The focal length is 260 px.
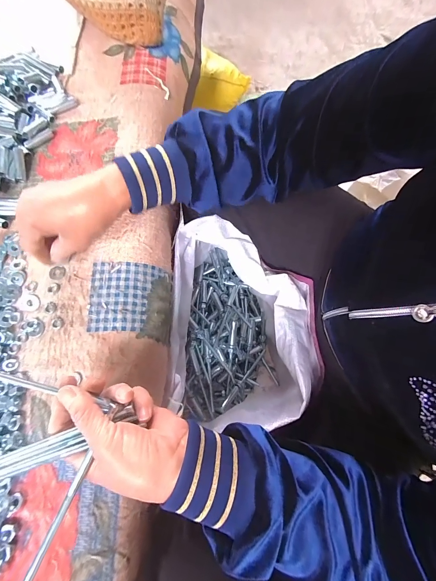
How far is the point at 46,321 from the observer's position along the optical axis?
30.6cm

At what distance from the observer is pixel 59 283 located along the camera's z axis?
0.31 m

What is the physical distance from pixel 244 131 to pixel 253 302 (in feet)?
1.20

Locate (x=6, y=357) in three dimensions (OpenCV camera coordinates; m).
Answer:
(-0.235, 0.075, 0.292)

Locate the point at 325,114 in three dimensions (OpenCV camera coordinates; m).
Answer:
(0.091, -0.148, 0.221)

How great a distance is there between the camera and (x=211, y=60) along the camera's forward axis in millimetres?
980

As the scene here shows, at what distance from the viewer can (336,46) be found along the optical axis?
1.35 m

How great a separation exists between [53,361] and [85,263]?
11.8cm

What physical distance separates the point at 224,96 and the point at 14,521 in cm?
126.9

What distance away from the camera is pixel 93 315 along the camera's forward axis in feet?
0.99

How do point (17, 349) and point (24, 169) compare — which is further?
point (24, 169)

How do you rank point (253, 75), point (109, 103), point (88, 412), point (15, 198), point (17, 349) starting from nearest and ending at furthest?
point (88, 412) → point (17, 349) → point (15, 198) → point (109, 103) → point (253, 75)

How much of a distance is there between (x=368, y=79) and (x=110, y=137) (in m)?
0.33

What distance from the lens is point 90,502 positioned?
24.1 cm

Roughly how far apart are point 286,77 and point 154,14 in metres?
1.06

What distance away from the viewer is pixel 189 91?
516mm

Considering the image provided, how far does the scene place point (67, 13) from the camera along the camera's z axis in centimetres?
45.7

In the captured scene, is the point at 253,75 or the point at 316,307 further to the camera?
the point at 253,75

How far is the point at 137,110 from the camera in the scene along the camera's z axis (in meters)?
0.40

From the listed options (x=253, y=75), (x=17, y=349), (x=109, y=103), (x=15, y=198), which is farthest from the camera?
(x=253, y=75)

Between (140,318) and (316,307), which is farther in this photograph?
(316,307)

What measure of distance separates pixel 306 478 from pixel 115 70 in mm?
609

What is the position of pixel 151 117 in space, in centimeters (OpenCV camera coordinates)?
(-10.0, -25.9, 39.3)
